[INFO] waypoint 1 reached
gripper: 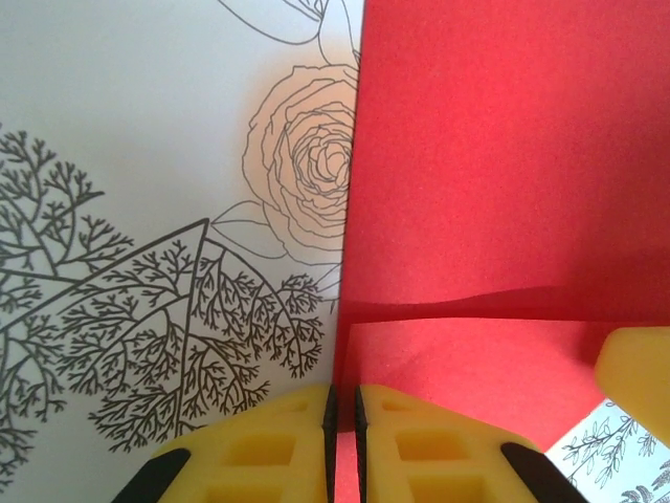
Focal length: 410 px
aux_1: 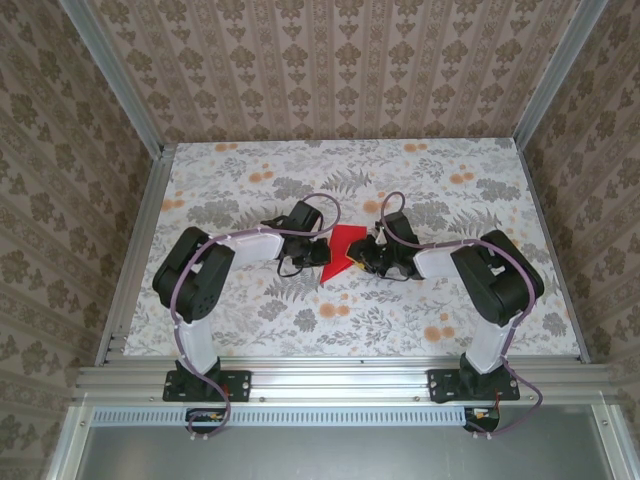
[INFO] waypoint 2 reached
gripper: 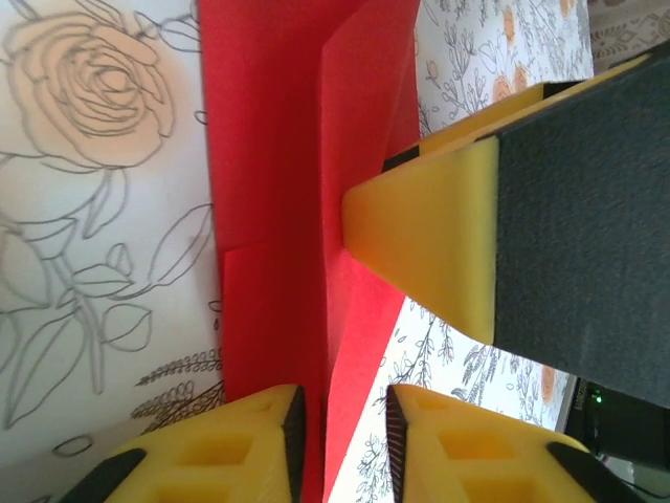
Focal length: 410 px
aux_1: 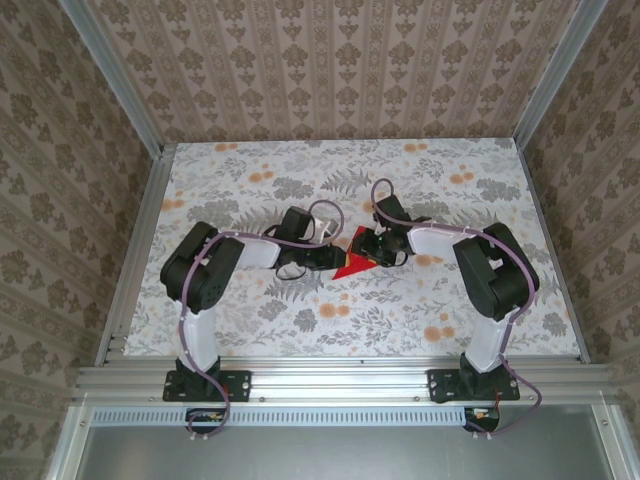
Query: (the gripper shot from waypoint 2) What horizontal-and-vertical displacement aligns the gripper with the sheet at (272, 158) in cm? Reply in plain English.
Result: 1.8 centimeters to the left and 4.9 centimeters up in the end effector's frame.
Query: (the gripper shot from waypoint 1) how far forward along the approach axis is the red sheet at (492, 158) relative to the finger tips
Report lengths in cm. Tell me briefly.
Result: 3.2 centimeters.
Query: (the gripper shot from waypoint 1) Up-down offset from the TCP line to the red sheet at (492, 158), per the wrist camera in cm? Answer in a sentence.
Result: It's 4.9 centimeters up.
